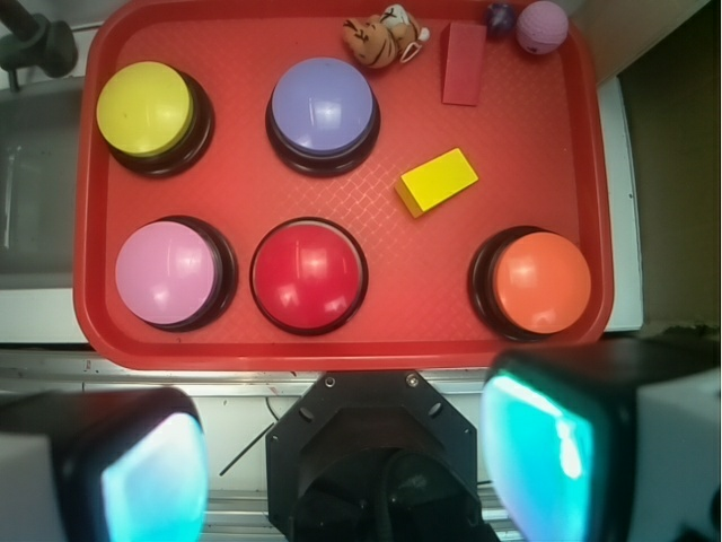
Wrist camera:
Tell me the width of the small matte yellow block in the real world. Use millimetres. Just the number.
31
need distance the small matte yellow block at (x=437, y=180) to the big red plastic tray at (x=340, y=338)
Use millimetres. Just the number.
137
